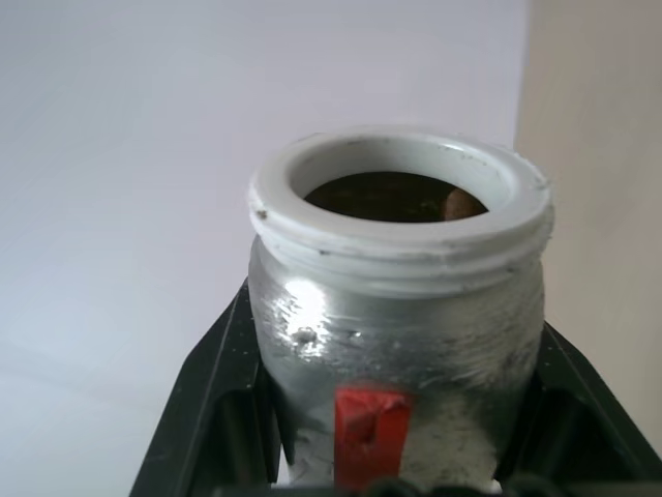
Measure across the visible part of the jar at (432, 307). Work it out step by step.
True size ≈ 4.4 cm
Endpoints: (252, 303), (542, 310)
Apparent size = √((542 - 252)² + (310 - 303)²) = 290 px
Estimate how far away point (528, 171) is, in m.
0.060
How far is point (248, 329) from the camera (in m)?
0.068
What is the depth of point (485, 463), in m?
0.065
